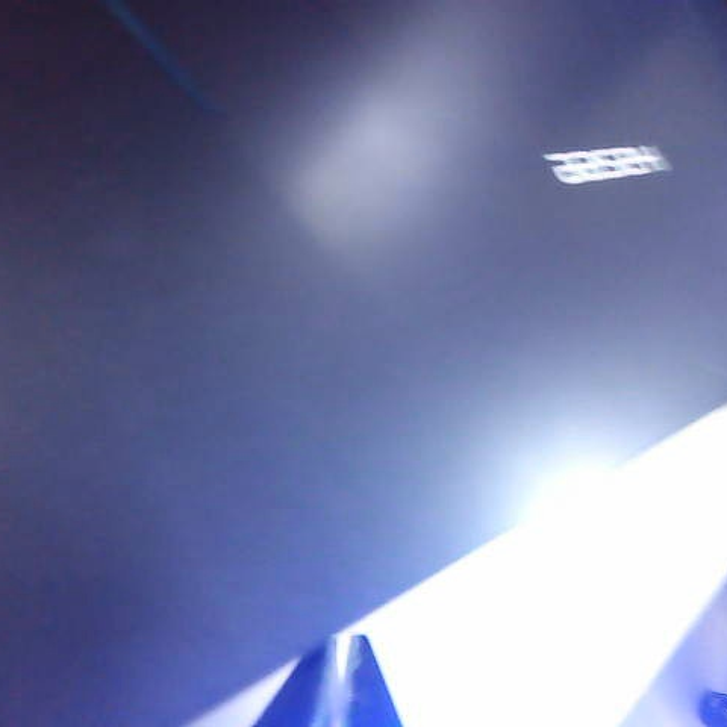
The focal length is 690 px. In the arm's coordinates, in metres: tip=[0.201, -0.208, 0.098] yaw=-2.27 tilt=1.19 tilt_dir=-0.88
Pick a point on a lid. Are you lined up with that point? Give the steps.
Lid: pixel (291, 333)
Going straight down, the gripper lands at: (342, 640)
Gap right in the image ~ -0.014 m
Gap up in the image ~ 0.047 m
Image right, in the arm's axes = (cos(yaw), sin(yaw)) = (cos(-2.27), sin(-2.27)) = (-0.644, -0.765)
Image up, in the arm's axes = (-sin(yaw), cos(yaw)) = (0.765, -0.644)
Move = gap right * image right + gap up * image up = -0.014 * (-0.644, -0.765) + 0.047 * (0.765, -0.644) = (0.045, -0.020) m
Target = tip + move = (0.201, -0.208) + (0.045, -0.020) = (0.246, -0.228) m
Distance to move = sqrt(0.045**2 + (-0.020)**2) = 0.049 m
Lined up (within 0.02 m)? 0.049 >= 0.02, so no
